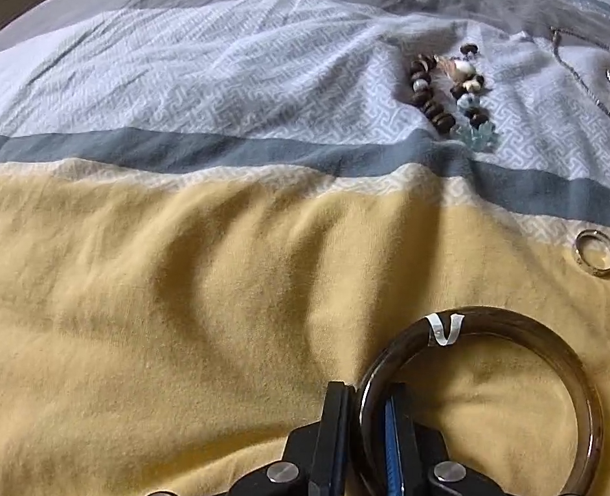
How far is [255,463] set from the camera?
0.313ft

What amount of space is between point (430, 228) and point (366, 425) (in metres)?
0.069

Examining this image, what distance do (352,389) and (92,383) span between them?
0.086 meters

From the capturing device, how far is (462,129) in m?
0.169

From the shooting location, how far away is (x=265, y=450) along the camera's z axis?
0.098 metres

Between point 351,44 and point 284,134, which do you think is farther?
point 351,44

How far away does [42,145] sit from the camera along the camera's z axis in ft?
0.616

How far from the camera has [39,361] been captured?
0.121 m

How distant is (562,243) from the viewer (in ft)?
0.433

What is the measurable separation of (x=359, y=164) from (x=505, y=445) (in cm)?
11.3

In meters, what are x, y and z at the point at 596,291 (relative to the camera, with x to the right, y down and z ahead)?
(0.107, 0.014, 0.118)

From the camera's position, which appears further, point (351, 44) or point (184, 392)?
point (351, 44)

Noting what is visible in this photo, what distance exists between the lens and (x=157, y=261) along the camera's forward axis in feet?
0.454

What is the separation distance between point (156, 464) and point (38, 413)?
0.052 m

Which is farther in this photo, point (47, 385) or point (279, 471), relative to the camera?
point (47, 385)

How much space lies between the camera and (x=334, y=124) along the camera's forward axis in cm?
17.3

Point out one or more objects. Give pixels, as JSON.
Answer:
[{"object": "brown amber bangle", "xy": [563, 362]}]

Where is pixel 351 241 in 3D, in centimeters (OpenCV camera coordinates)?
(1.5, -0.2, 13.0)
